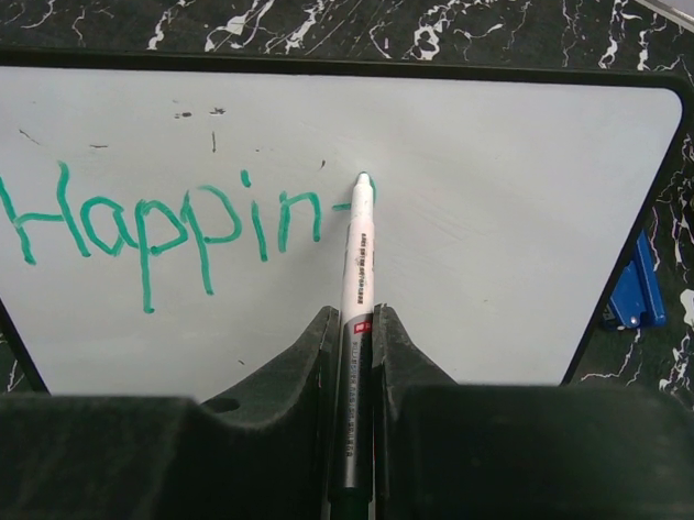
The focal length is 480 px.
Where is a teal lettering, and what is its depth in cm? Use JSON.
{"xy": [97, 200], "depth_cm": 18.3}
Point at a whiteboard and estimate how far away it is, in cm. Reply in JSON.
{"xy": [162, 156], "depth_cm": 17.6}
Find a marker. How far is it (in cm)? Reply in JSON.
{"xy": [352, 445], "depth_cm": 10.4}
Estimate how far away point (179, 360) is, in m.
0.239
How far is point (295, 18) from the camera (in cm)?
39.5
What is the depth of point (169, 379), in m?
0.247
